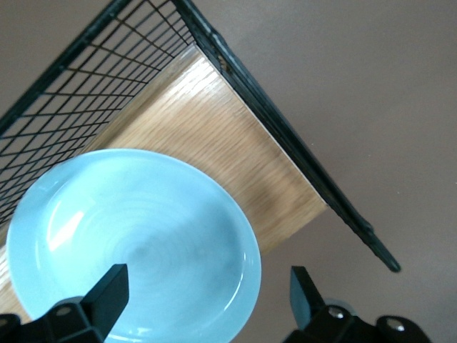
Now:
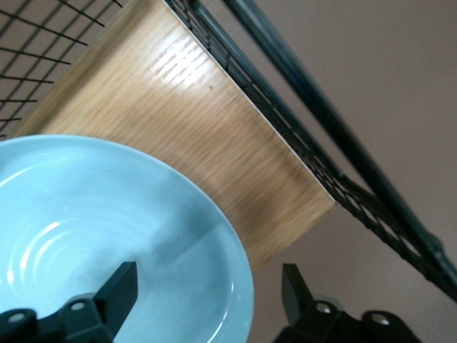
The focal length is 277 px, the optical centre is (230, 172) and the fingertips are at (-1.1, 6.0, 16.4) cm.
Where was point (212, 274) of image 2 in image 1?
[229, 257]
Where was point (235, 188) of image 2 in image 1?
[250, 190]
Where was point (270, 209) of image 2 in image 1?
[276, 208]
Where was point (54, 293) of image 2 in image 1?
[100, 262]
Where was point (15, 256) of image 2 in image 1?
[83, 234]
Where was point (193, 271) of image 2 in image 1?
[216, 253]
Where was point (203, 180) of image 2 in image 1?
[226, 183]
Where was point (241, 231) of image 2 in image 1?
[253, 223]
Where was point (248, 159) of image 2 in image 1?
[260, 169]
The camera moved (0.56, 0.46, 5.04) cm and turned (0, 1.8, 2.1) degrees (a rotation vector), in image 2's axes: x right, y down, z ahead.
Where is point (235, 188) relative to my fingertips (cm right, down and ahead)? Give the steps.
Match in image 1: (250, 190)
Lens distortion: small
Corrected for the turn = (250, 190) rotated by (0, -1.8, -2.1) degrees = (242, 189)
Disparity in x = 242 − 235 = 7 px, too small to triangulate
Estimated depth ≈ 15.8 cm
Right of the camera = (x − centre x) × depth / focal length = (235 − 230) × 15.8 / 277 = 0.3 cm
Down from the camera = (y − centre y) × depth / focal length = (188 − 172) × 15.8 / 277 = 0.9 cm
Offset = (right, down, depth) − fingertips = (0.3, 0.9, 15.8) − (-1.1, 6.0, 16.4) = (1.4, -5.1, -0.6) cm
Would the fingertips close on that exact spot? no
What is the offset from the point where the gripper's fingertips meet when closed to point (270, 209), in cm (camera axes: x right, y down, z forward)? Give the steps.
Match in image 1: (276, 208)
Lens distortion: small
Corrected for the turn = (276, 208) rotated by (0, -1.8, -2.1) degrees = (268, 206)
Disparity in y = 206 − 209 = -3 px, too small to triangulate
Estimated depth ≈ 16.3 cm
Right of the camera = (x − centre x) × depth / focal length = (270 − 230) × 16.3 / 277 = 2.4 cm
Down from the camera = (y − centre y) × depth / focal length = (209 − 172) × 16.3 / 277 = 2.2 cm
Offset = (right, down, depth) − fingertips = (2.4, 2.2, 16.3) − (-1.1, 6.0, 16.4) = (3.5, -3.8, -0.1) cm
Would the fingertips close on that exact spot? no
